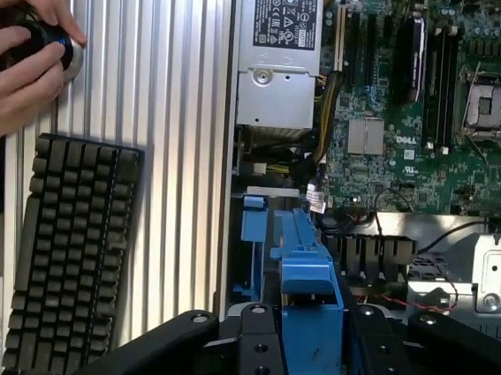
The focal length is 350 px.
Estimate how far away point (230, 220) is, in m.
0.288
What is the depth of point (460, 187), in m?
0.450
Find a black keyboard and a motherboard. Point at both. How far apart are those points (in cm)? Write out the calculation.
Black keyboard: pixel (80, 202), depth ≈ 41.1 cm
Motherboard: pixel (444, 123), depth ≈ 43.6 cm
Offset in the image plane ≈ 45.5 cm
Depth offset = 43.6 − 41.1 = 2.5 cm
Straight-line distance = √(offset in the image plane² + depth offset²) = √(45.5² + 2.5²) = 45.6 cm
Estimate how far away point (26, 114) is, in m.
0.372
